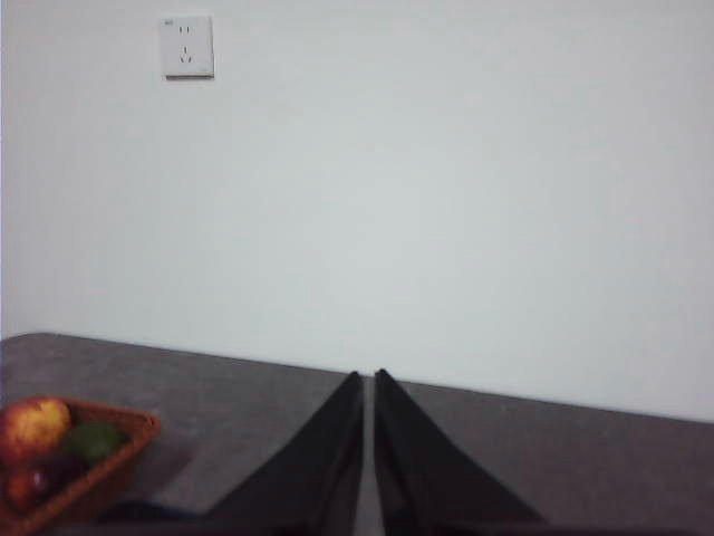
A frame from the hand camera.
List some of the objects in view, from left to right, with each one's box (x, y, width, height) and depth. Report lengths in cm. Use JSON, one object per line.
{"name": "brown fruit box", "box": [0, 395, 161, 141], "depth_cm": 45.4}
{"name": "red yellow apple", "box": [0, 396, 71, 73], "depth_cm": 52.8}
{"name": "dark green avocado", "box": [60, 422, 68, 44], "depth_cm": 51.5}
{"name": "white wall socket", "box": [160, 16, 54, 62], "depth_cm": 76.9}

